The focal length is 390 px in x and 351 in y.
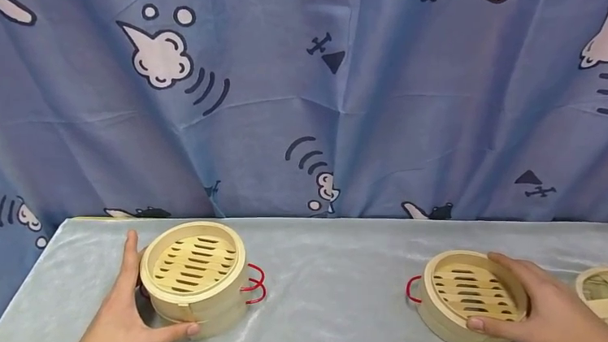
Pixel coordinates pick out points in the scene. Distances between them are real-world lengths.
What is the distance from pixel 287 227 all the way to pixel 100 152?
32.5 cm

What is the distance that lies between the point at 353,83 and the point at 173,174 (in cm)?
31.9

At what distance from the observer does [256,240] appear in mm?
640

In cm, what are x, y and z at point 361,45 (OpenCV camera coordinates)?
(6.8, -16.5, 46.0)

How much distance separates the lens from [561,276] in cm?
62.2

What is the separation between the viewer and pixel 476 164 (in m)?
0.60

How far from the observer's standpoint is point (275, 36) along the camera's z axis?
485mm

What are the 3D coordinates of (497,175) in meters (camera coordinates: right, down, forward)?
(0.299, 0.006, 0.628)

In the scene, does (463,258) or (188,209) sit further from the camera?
(188,209)

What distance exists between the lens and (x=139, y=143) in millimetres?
561

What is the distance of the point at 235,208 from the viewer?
67.9 cm

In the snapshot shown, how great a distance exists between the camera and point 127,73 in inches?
18.39

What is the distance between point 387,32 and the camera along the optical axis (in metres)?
0.45

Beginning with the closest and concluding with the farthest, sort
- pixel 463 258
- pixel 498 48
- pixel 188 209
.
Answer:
pixel 498 48
pixel 463 258
pixel 188 209

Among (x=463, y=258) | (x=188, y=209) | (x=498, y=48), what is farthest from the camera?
(x=188, y=209)

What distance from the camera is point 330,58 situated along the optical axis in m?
0.48

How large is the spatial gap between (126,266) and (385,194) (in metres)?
0.41

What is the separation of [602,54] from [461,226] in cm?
33.2

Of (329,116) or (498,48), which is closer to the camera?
(498,48)

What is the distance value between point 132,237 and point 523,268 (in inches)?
19.10

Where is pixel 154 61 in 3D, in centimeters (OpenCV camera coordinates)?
(-17.6, -14.3, 44.1)

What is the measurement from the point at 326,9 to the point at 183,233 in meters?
0.38
